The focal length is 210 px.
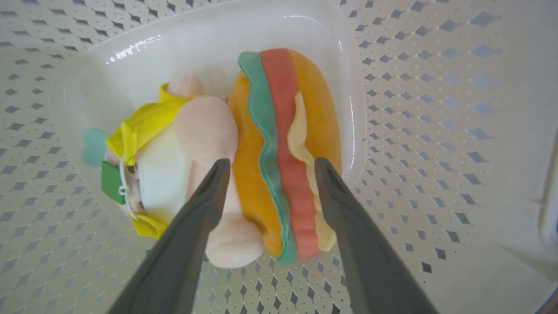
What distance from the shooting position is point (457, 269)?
11.4 cm

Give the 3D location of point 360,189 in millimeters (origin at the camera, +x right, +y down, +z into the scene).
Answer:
(80, 36, 202)

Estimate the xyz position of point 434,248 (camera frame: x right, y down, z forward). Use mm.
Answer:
(100, 61, 130)

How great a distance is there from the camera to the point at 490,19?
80 mm

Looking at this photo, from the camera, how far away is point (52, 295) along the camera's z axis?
0.439ft

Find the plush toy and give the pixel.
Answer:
(279, 131)

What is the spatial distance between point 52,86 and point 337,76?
0.224 meters

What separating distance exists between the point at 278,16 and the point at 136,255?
0.242m

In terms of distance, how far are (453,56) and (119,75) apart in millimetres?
236

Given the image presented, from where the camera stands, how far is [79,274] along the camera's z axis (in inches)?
6.00

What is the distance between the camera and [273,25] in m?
0.166

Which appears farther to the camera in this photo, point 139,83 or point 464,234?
point 139,83

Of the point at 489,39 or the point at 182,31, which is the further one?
the point at 182,31

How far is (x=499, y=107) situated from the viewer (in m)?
0.091

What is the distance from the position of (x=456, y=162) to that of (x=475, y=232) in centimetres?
4.0

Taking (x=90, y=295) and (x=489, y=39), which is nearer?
(x=489, y=39)

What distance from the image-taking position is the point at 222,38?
169 mm

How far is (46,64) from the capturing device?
0.469ft
